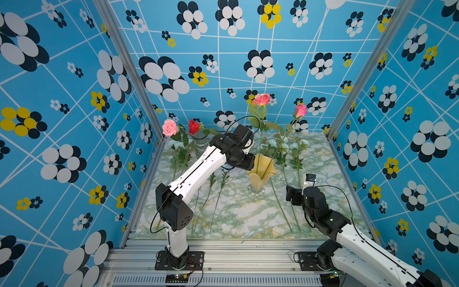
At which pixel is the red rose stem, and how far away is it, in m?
(194, 127), 0.852 m
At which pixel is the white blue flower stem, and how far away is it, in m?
(271, 180), 1.001 m
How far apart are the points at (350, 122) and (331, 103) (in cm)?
15.9
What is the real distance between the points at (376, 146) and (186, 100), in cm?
104.8
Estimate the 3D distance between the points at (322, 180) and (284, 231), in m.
0.38
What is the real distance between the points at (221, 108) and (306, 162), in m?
0.62
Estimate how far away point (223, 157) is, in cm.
53.2
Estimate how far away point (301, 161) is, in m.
1.07
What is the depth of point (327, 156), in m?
1.12
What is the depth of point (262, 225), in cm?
85.1
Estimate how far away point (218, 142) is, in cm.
55.4
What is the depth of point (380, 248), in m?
0.48
